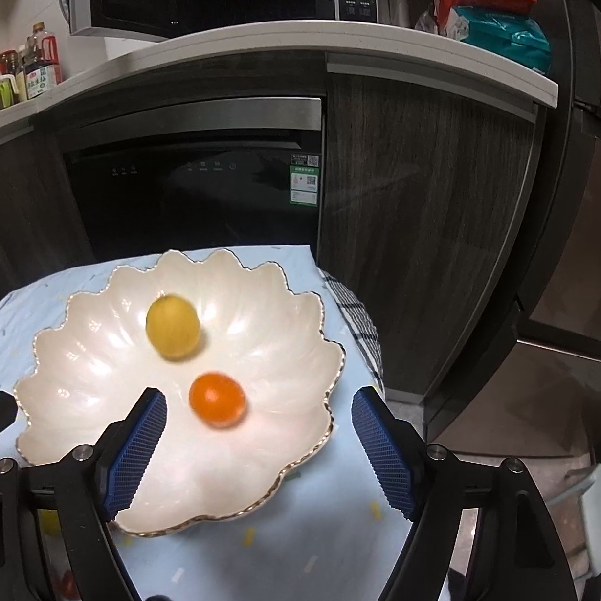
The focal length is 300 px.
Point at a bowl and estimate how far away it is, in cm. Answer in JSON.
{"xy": [263, 338], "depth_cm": 29.2}
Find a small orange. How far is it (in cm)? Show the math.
Location: (217, 400)
Endpoints: (196, 378), (239, 421)
Size in pixels = √((239 - 196)² + (421 - 378)²) = 61 px
True size ≈ 4.9 cm
Depth = focal length × true size / size in pixels = 300 × 4.9 / 61 = 24.1 cm
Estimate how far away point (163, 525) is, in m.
0.13
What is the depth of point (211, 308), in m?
0.32
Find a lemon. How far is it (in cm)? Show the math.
Location: (171, 320)
Endpoints: (160, 297), (185, 356)
Size in pixels = √((185 - 160)² + (356 - 297)²) = 64 px
True size ≈ 6.0 cm
Depth = focal length × true size / size in pixels = 300 × 6.0 / 64 = 28.1 cm
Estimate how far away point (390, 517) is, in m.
0.17
